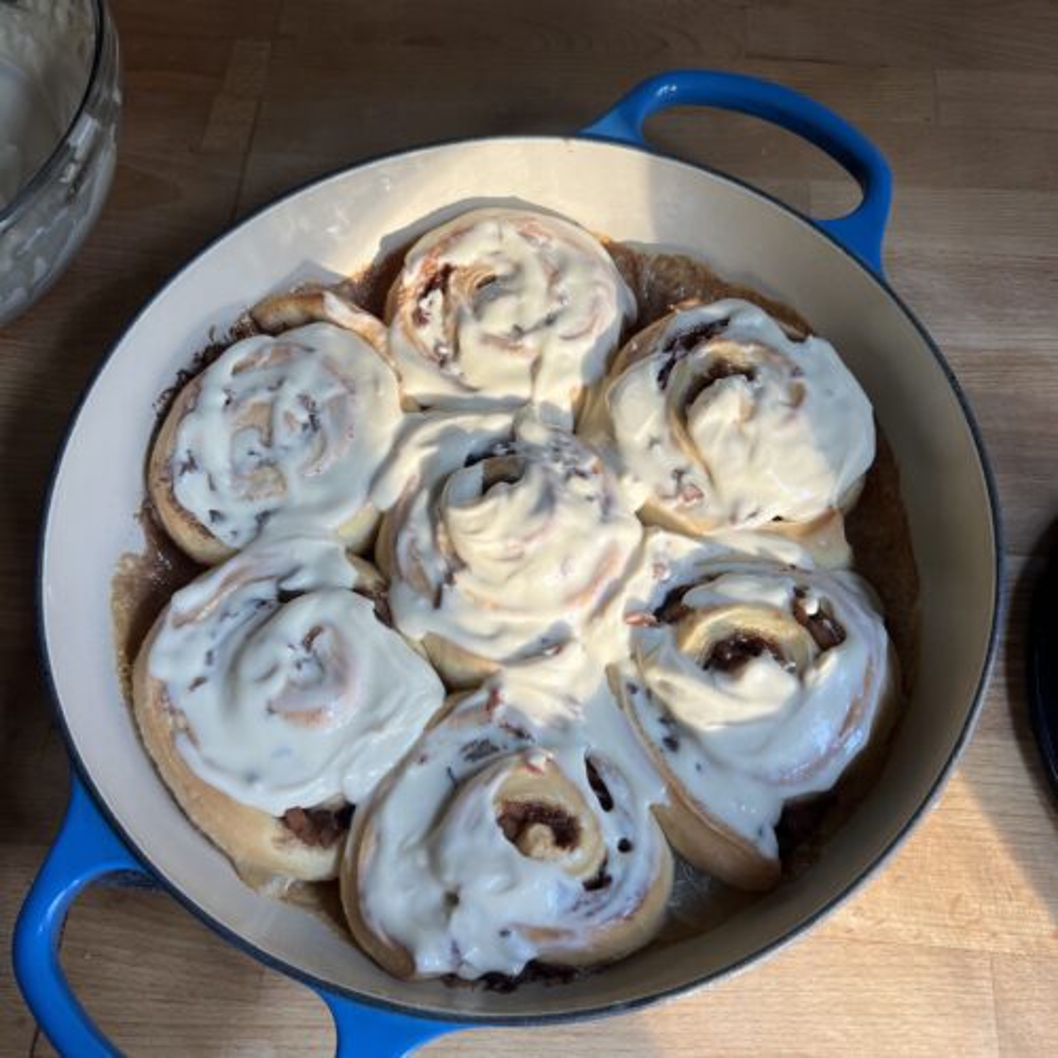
- Width across the frosted cinnamon roll at (278,701), please.
[A] 9.1 cm [B] 18.7 cm [C] 38.5 cm
- A
- Can you measure the blue pan handle at (781,115) to the frosted cinnamon roll at (278,701)?
[A] 17.2 cm [B] 11.0 cm [C] 26.8 cm [D] 41.7 cm
- C
- Looking at this photo, what's the depth of the blue pan handle at (781,115)?
[A] 138.6 cm [B] 93.9 cm [C] 63.6 cm
- C
